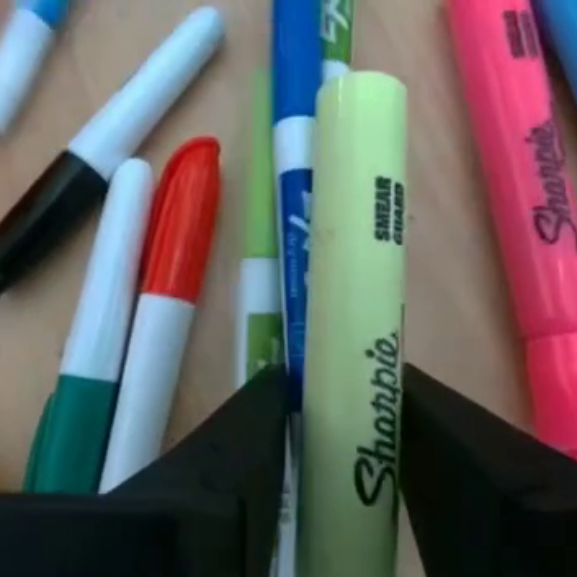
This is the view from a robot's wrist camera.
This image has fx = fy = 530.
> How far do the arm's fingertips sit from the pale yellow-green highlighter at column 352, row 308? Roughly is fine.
About 1 in from the pale yellow-green highlighter at column 352, row 308.
